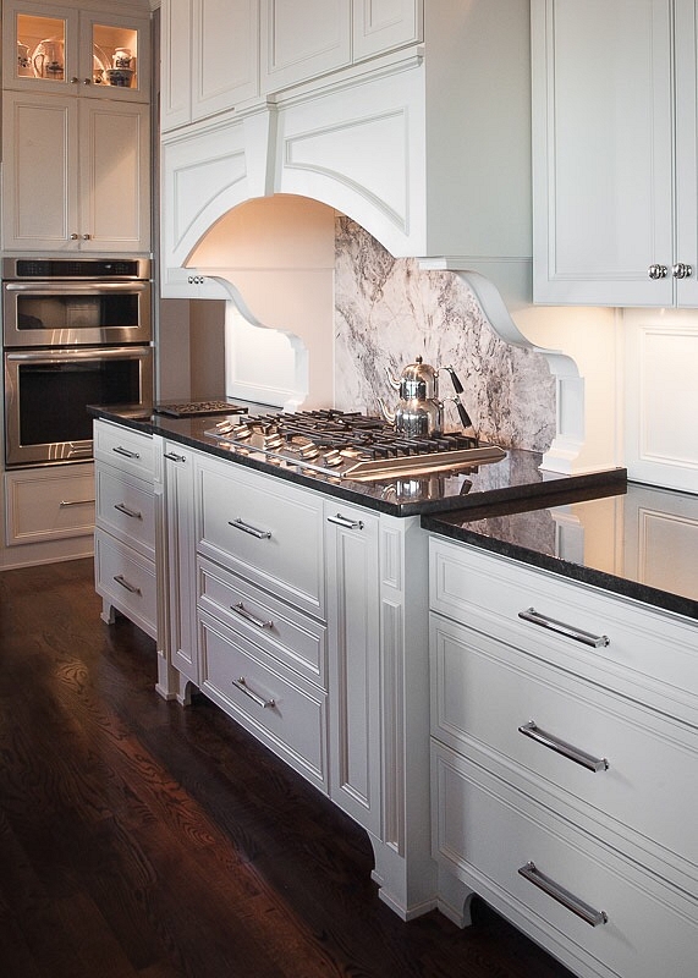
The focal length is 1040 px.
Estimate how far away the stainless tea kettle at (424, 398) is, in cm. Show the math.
Endpoints: (380, 406), (465, 406)
Real size ≈ 22.2 cm
Size in the image = 465 − 380 = 85 px
Depth = focal length × real size / size in the image = 1040 × 22.2 / 85 = 271.6 cm
